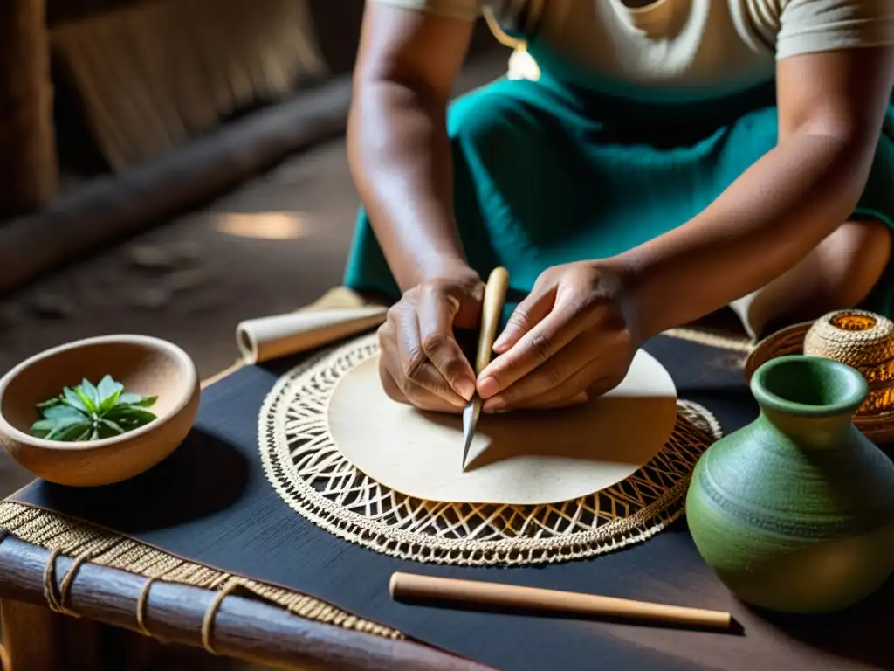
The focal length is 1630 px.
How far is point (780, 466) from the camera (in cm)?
105.8
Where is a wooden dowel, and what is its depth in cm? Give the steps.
Location: (550, 599)
Endpoints: (392, 584), (730, 621)
Size in the image = √((730 − 392)² + (621 − 584)²) = 340 px
Physical size ≈ 23.0 cm
Distance from the camera = focal length × physical size / size in the image = 1630 × 23.0 / 340 = 110.3 cm
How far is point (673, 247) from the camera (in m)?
1.308
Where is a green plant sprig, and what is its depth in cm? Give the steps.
Location: (92, 412)
Endpoints: (31, 425), (157, 398)
Size in the image = √((157 − 31)² + (425 − 398)²) = 129 px
Physical size ≈ 9.9 cm
Distance from the camera = focal length × physical size / size in the image = 1630 × 9.9 / 129 = 125.1 cm
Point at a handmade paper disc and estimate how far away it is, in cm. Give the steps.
Location: (505, 439)
Endpoints: (336, 445), (669, 434)
Size in the image = √((669 − 336)² + (445 − 434)²) = 333 px
Physical size ≈ 25.6 cm
Distance from the camera = focal length × physical size / size in the image = 1630 × 25.6 / 333 = 125.3 cm
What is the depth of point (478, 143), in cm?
155.6
